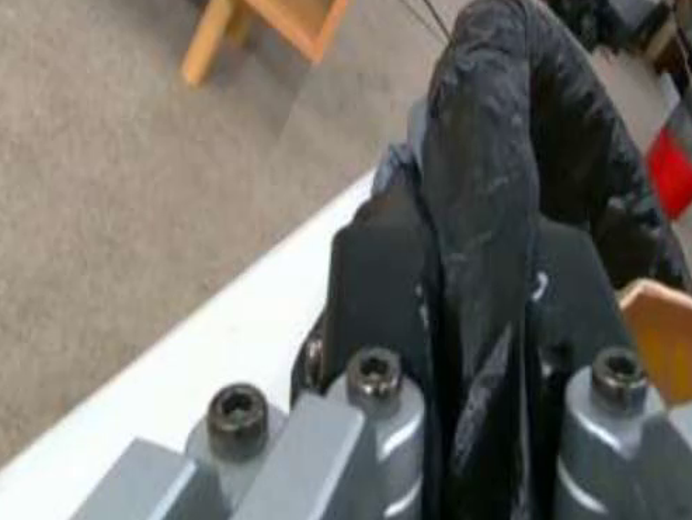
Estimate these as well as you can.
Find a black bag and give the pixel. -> <503, 177>
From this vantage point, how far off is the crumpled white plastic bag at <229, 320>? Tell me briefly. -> This image doesn't seem to have a crumpled white plastic bag in it.
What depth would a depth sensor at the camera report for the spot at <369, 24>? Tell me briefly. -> I'd estimate 1.522 meters.
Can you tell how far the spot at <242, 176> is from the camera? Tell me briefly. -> Roughly 0.964 meters from the viewpoint.
